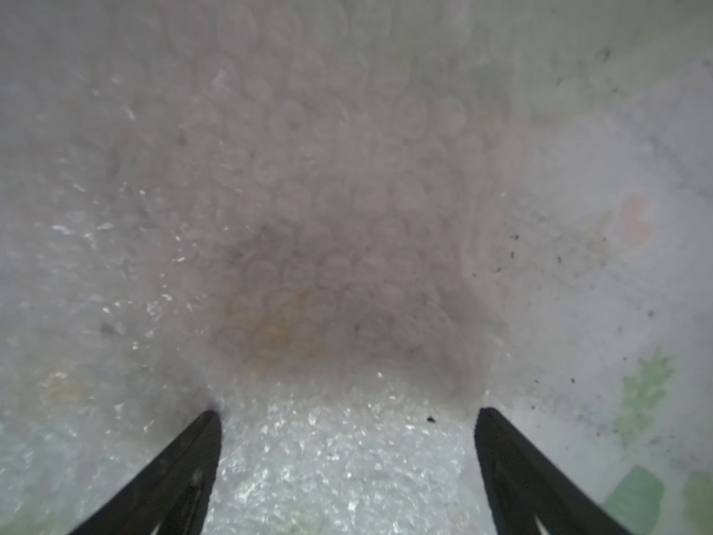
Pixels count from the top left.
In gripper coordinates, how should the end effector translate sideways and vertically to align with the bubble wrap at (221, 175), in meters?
left 0.036 m, up 0.071 m
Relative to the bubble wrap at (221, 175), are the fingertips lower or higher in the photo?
lower
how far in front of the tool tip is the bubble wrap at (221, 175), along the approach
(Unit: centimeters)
approx. 1.9 cm
